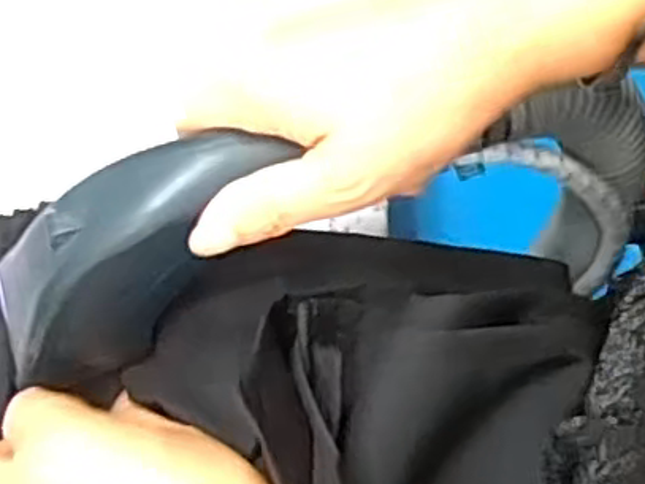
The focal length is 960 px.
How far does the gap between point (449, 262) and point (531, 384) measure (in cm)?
6.5

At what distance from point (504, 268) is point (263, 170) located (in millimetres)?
123

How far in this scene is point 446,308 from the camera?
333 millimetres

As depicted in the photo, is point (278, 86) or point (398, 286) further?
point (398, 286)

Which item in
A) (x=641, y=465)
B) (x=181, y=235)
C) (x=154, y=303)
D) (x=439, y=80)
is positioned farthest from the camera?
(x=154, y=303)

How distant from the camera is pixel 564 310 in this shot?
1.195ft

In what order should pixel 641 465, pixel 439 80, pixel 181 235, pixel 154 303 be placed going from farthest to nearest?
pixel 154 303, pixel 181 235, pixel 439 80, pixel 641 465

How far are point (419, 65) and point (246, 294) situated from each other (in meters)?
0.128

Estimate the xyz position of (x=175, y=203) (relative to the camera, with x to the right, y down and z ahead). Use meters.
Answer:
(-0.051, -0.013, 0.332)

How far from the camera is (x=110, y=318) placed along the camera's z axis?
364mm

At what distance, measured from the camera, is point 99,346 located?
0.372m

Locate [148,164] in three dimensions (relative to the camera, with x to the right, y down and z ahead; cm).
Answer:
(-6.1, -2.7, 33.6)

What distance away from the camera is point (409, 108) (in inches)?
12.03

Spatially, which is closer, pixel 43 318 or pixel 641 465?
pixel 641 465

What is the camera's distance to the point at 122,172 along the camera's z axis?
338 mm

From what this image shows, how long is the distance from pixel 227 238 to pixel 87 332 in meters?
0.073

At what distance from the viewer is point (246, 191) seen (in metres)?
0.325

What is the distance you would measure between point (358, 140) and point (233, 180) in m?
0.049

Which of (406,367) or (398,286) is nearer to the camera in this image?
(406,367)

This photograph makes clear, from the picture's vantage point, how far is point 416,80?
30.7 centimetres

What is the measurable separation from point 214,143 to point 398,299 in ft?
0.325

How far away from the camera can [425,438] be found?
1.104 ft

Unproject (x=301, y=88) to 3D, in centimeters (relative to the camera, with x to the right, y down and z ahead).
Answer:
(-0.7, -5.1, 32.0)
